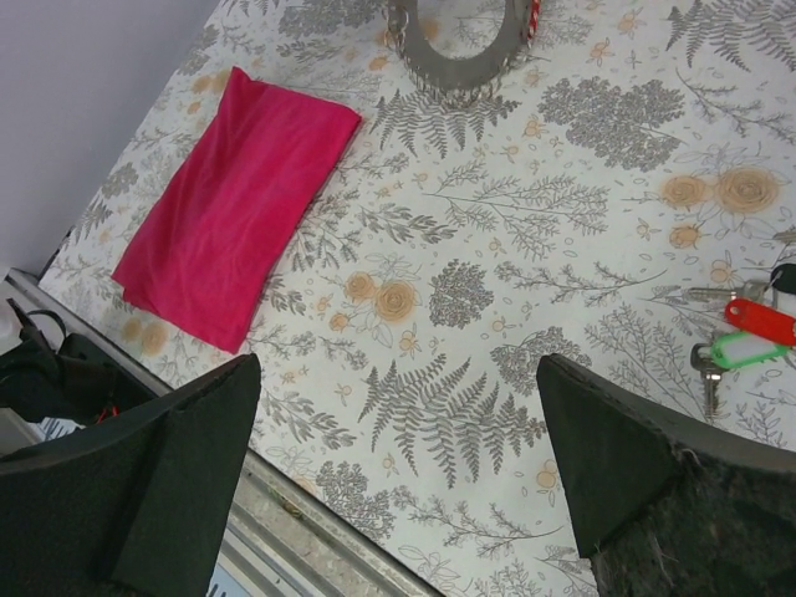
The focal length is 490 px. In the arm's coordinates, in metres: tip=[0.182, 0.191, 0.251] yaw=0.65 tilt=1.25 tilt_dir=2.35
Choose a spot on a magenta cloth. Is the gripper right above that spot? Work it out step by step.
Magenta cloth: at (194, 266)
Going straight down, the gripper lands at: (528, 434)
Offset right in the picture ≈ -0.332 m
Offset up in the picture ≈ 0.185 m
Picture right, in the arm's axes = (cos(yaw), sin(yaw)) = (cos(0.65), sin(0.65)) = (0.796, 0.605)
Picture up, in the arm's axes = (-sin(yaw), cos(yaw)) = (-0.605, 0.796)
Move = offset right × picture right + offset up × picture up = -0.332 × (0.796, 0.605) + 0.185 × (-0.605, 0.796) = (-0.376, -0.054) m
Goal = tip + move = (0.182, 0.191) + (-0.376, -0.054) = (-0.194, 0.137) m
Distance to move = √((-0.376)² + (-0.054)²) = 0.380 m
Lined up (within 0.02 m)? 0.380 ≥ 0.02, so no
